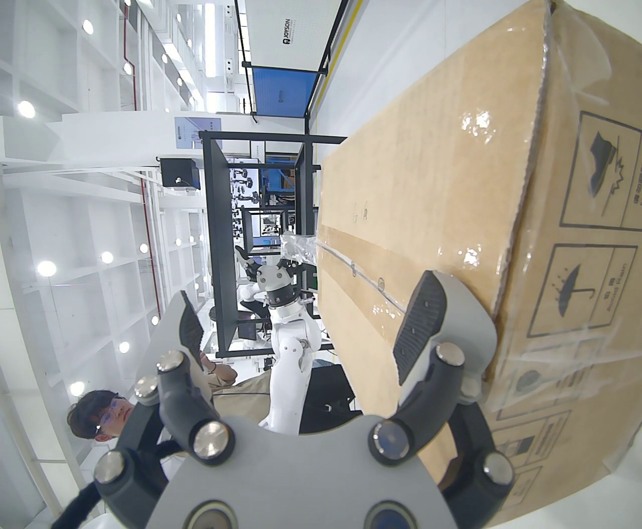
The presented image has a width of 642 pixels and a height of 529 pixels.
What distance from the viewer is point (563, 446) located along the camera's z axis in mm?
107

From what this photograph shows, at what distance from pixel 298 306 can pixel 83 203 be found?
4.463m

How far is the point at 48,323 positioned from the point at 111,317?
39.23 inches

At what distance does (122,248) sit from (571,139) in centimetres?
525.0

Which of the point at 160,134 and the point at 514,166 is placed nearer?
the point at 514,166

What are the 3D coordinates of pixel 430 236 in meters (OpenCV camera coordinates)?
(0.054, -0.012, 0.111)

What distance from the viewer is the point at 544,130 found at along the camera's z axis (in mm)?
61

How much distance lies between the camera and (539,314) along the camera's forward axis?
0.078 meters

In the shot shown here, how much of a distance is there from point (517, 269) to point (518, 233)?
0.47 inches

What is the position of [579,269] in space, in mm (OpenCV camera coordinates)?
(89, 2, 75)

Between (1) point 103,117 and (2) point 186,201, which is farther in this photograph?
(2) point 186,201

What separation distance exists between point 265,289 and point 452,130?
1.527ft

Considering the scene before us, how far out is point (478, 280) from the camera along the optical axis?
0.084 m

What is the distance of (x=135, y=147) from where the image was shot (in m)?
2.966

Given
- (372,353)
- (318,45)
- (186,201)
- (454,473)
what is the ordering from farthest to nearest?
(186,201) > (318,45) > (372,353) > (454,473)

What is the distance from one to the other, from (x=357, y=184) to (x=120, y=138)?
399.0 cm

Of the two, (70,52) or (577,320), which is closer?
(577,320)

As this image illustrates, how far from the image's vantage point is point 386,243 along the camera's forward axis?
155mm

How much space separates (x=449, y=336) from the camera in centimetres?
7.5

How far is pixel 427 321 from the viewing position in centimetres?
8.3

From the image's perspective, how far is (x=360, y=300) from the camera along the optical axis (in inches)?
8.22

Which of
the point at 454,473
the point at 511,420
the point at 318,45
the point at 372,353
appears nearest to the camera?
the point at 454,473

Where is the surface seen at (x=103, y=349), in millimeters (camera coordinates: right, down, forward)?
(-3226, 1307, 3558)
